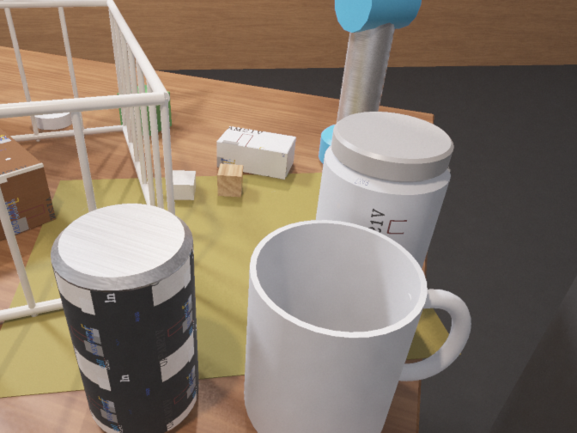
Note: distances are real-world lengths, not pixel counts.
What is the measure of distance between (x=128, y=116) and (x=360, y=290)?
1.206 feet

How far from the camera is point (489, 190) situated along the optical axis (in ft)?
6.95

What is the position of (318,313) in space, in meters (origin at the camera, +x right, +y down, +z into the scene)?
(0.020, 0.065, 0.318)

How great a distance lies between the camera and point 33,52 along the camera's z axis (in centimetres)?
84.6

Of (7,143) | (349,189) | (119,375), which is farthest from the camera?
(7,143)

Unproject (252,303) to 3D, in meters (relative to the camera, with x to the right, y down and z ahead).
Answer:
(-0.018, 0.044, 0.237)

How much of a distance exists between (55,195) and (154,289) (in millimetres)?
316

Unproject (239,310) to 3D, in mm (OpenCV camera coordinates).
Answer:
(-37, 71, 355)

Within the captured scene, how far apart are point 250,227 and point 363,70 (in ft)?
0.66

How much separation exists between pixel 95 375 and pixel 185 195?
26.1 cm

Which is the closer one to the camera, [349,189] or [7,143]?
[349,189]

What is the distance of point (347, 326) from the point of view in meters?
0.32

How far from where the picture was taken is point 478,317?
1453 millimetres

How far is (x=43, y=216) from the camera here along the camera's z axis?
0.42 meters

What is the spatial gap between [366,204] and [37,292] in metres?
0.26

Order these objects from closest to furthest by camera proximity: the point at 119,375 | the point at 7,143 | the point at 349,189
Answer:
the point at 119,375 < the point at 349,189 < the point at 7,143

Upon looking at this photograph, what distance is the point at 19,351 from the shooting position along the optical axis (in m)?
0.30

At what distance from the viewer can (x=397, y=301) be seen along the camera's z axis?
27.1 cm

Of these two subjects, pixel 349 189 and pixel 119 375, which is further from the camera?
pixel 349 189

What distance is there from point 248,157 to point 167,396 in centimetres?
31.6

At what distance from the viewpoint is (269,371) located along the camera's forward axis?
0.24 metres

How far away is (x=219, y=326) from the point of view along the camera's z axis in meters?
0.34
